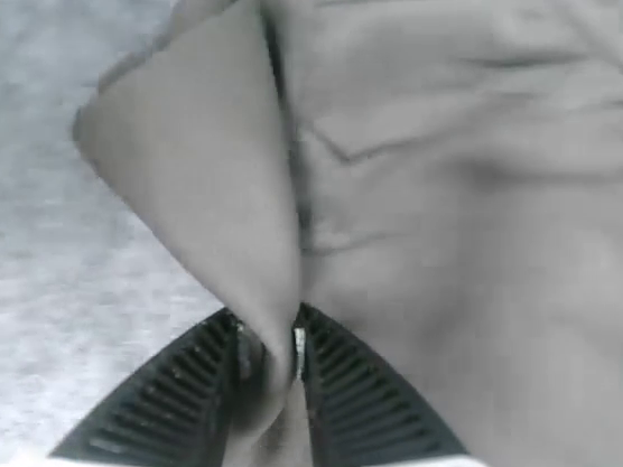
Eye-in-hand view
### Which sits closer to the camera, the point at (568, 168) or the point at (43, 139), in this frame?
The point at (43, 139)

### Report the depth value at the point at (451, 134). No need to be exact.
5 in

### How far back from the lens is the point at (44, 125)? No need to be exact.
5 in

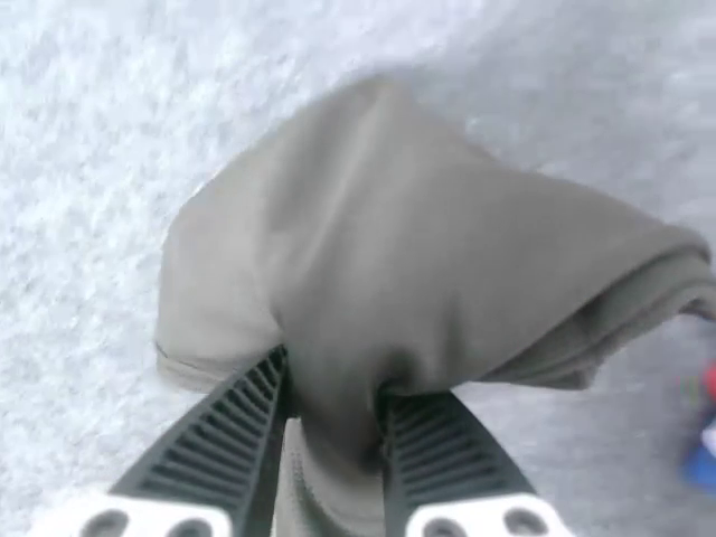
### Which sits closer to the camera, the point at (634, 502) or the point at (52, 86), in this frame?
The point at (634, 502)

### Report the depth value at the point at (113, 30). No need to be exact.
10 in

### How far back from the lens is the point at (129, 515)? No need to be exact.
3 in

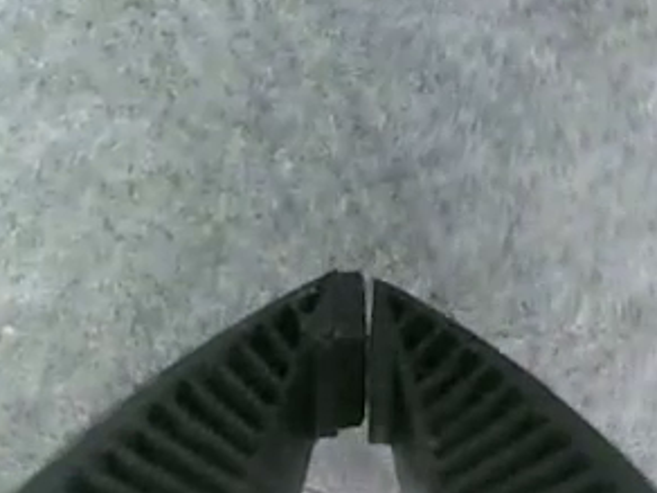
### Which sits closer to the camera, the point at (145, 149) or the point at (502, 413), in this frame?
The point at (502, 413)

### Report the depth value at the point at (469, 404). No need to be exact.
4 in

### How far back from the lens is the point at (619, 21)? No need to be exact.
8 in

